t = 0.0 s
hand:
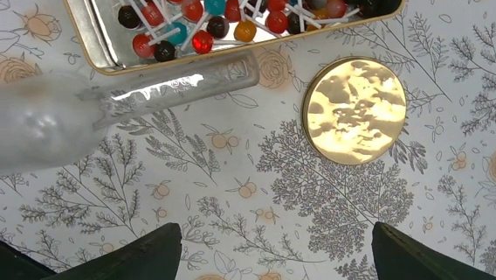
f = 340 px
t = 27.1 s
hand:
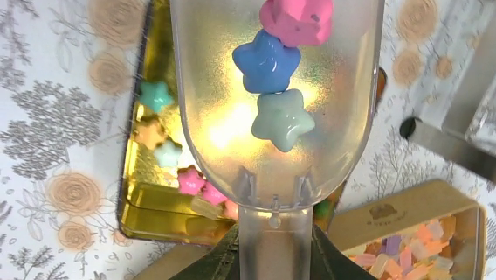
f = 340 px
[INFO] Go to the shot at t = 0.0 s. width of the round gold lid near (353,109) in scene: 8 cm
